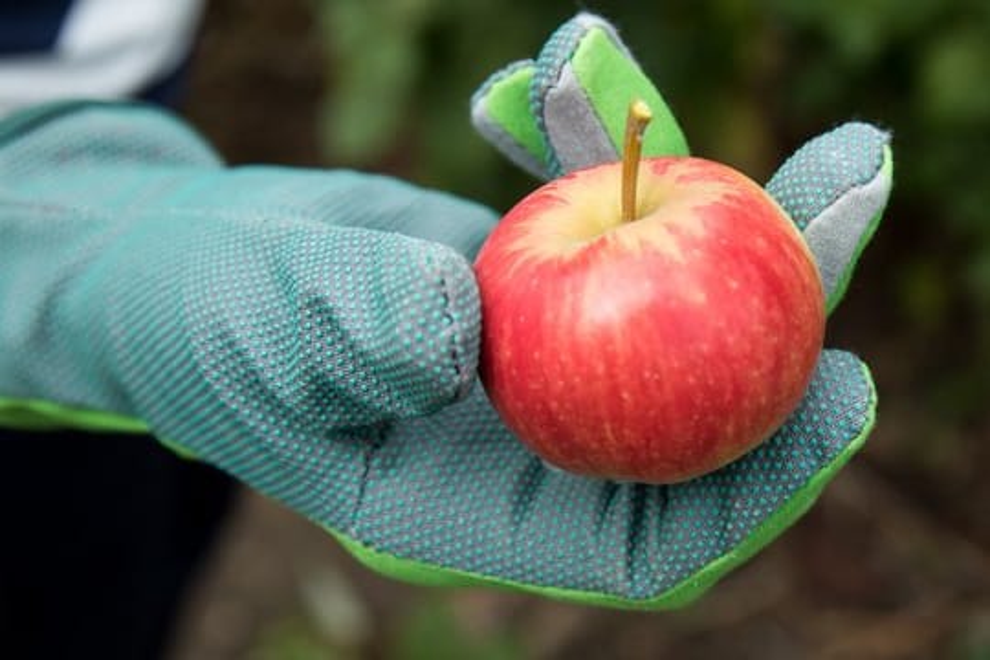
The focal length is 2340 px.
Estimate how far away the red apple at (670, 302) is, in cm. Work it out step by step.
Edge pixels: (483, 320), (824, 320)
Physical span: about 6.5 cm
Span in pixels = 824 - 483 = 341 px
Depth = focal length * physical span / span in pixels = 2340 * 6.5 / 341 = 44.6 cm
